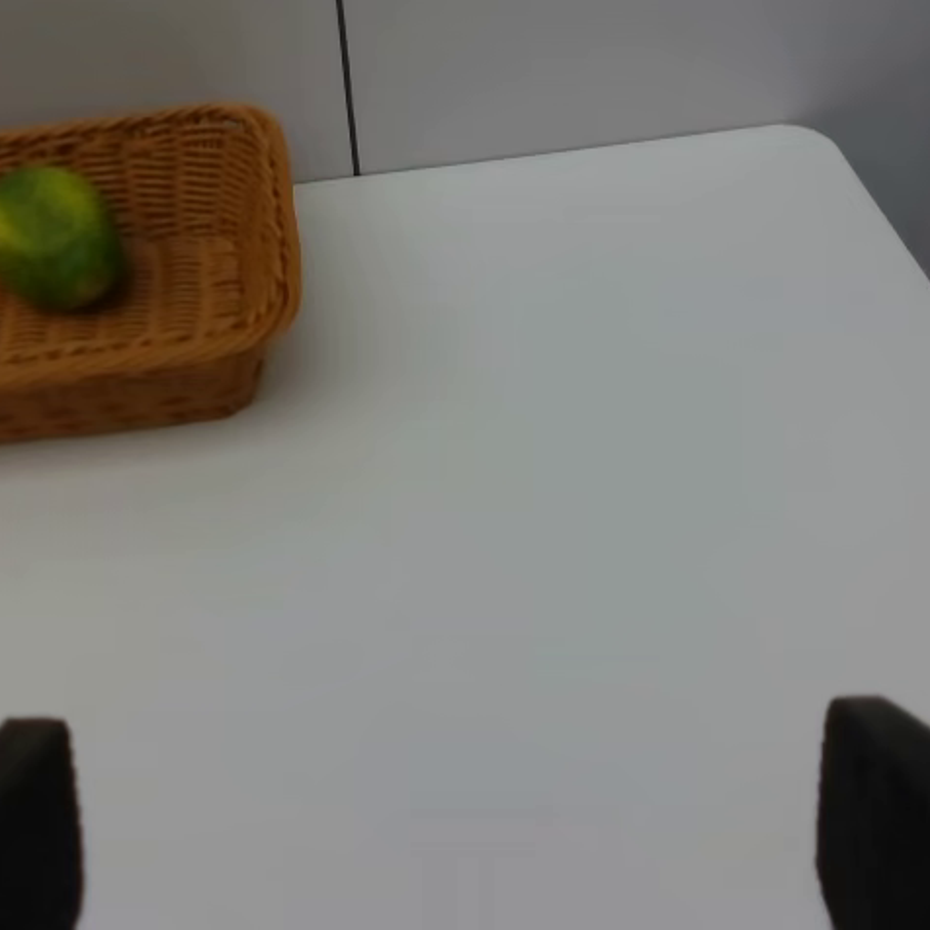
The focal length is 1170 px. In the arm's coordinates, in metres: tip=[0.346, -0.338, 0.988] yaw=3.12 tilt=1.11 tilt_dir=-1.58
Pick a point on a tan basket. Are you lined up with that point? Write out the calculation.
Tan basket: at (36, 385)
Spot straight below the gripper: below the image
Error right in the image ~ -0.159 m
Error up in the image ~ 0.288 m
Image right, in the arm's axes = (cos(yaw), sin(yaw)) = (cos(3.12), sin(3.12)) = (-1.000, 0.022)
Image up, in the arm's axes = (-sin(yaw), cos(yaw)) = (-0.022, -1.000)
Move = error right * image right + error up * image up = -0.159 * (-1.000, 0.022) + 0.288 * (-0.022, -1.000) = (0.153, -0.291) m
Target = tip + move = (0.346, -0.338) + (0.153, -0.291) = (0.499, -0.629) m
Length of the move = sqrt(0.153**2 + (-0.291)**2) = 0.329 m
Lined up (within 0.02 m)? 0.329 >= 0.02, so no
